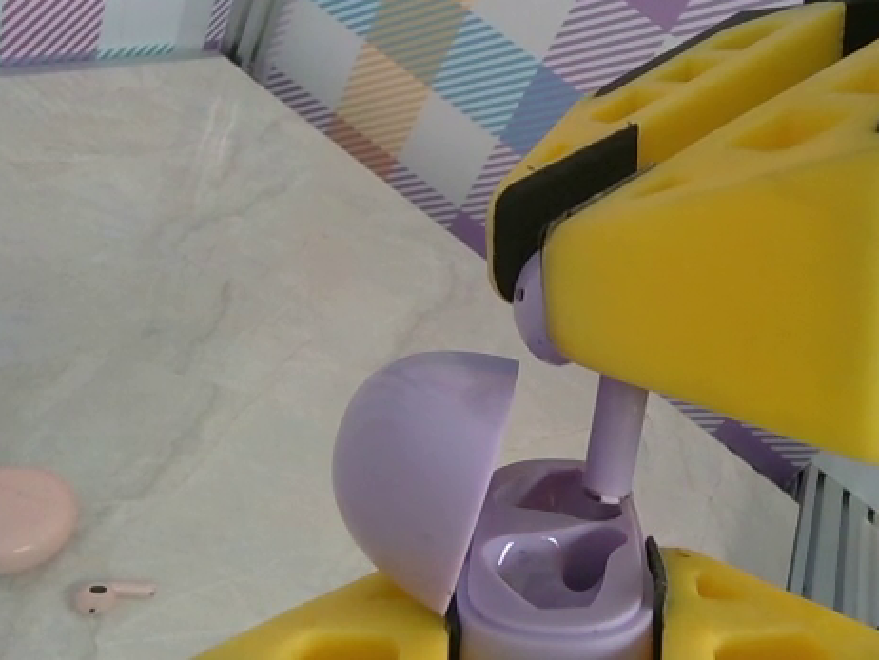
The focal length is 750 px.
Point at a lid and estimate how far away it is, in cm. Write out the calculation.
Location: (419, 436)
Edges: (378, 567), (448, 352)
Size in pixels = sqrt((448 - 378)**2 + (567 - 352)**2) = 226 px
Physical size ~ 2.3 cm
Distance from the camera = focal length * physical size / size in pixels = 750 * 2.3 / 226 = 7.6 cm
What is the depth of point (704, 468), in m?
0.645
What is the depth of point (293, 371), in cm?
49.0
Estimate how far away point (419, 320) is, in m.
0.596
